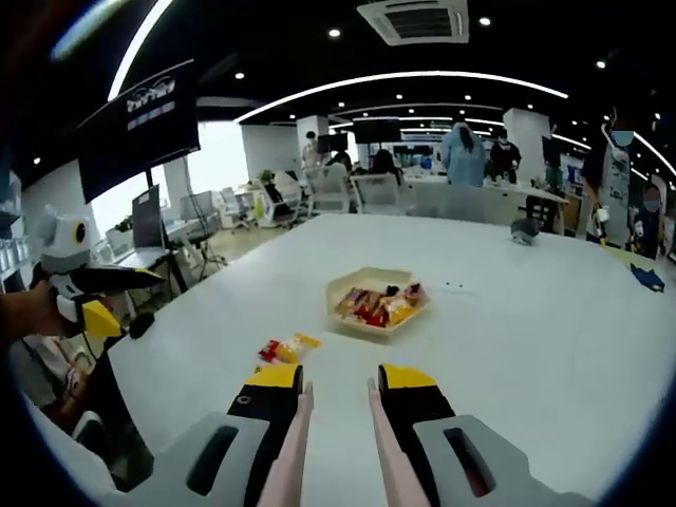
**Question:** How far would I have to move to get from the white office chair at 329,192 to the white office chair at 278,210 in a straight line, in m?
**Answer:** 0.61 m

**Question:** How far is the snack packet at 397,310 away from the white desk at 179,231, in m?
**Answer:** 2.08 m

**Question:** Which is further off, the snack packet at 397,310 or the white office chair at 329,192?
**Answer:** the white office chair

